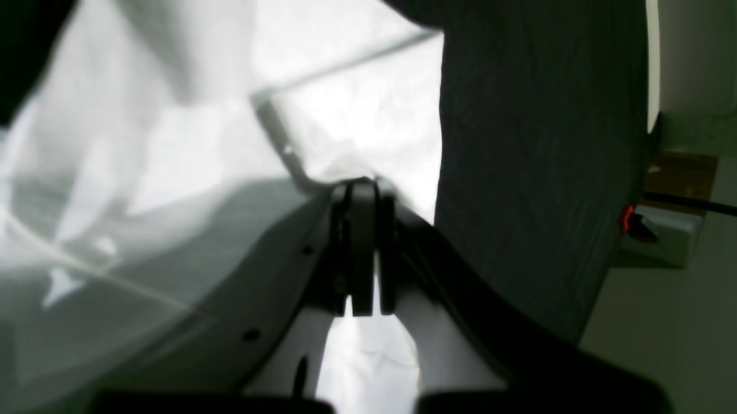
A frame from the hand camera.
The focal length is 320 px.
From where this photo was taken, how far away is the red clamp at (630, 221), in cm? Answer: Its depth is about 53.4 centimeters.
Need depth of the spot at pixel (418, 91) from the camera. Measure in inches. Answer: The spot at pixel (418, 91) sits about 4.7 inches away.
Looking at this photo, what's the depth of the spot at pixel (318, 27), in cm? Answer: Close to 8.8 centimeters.
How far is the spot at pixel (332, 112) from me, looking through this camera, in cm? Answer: That's 9.9 centimeters.
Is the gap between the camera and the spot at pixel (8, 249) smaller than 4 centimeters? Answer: no
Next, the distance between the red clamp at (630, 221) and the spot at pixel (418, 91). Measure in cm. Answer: The distance is about 59.9 centimeters.
